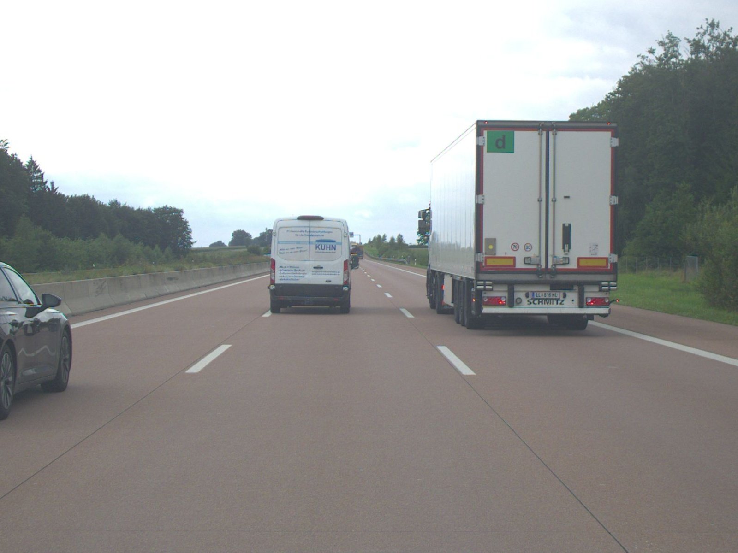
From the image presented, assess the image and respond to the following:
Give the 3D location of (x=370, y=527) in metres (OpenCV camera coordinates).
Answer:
(0.01, 1.41, 8.94)

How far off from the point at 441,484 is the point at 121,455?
2.72 metres

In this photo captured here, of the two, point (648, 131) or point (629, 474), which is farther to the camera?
point (648, 131)

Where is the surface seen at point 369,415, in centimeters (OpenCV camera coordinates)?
(0, 130, 1482)

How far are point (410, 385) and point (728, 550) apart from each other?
10075 mm

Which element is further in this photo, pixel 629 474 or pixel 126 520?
pixel 629 474

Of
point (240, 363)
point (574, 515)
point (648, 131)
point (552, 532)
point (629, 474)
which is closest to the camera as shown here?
point (552, 532)

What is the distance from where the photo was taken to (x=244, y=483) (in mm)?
10461

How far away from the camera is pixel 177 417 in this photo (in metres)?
14.5

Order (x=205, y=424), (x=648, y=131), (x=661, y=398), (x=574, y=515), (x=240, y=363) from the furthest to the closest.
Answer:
1. (x=648, y=131)
2. (x=240, y=363)
3. (x=661, y=398)
4. (x=205, y=424)
5. (x=574, y=515)

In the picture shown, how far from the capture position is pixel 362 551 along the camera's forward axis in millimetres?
8116

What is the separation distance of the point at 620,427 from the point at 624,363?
844 cm

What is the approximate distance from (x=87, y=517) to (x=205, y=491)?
1.10 meters

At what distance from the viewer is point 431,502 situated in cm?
979

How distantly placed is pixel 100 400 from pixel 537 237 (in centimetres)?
1298

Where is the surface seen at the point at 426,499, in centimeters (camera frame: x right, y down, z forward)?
(36, 137, 977)

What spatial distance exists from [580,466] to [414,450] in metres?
1.40

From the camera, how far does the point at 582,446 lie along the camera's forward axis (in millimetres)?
12580

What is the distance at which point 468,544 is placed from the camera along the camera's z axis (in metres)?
8.40

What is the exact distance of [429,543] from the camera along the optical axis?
8355mm

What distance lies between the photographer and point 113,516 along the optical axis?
914 cm

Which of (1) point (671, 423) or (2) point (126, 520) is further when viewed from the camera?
(1) point (671, 423)

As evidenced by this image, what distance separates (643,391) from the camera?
1757 cm
